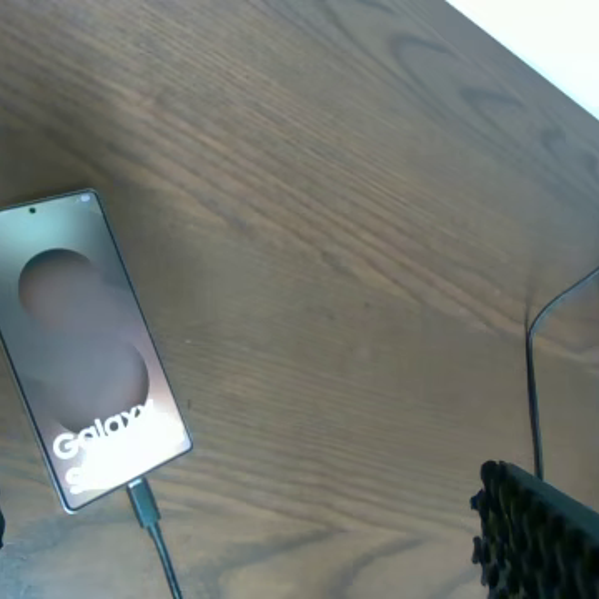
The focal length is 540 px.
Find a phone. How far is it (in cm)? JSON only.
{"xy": [40, 243], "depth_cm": 28.9}
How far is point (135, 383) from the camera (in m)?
0.310
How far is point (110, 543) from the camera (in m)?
0.286
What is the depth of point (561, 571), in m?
0.075
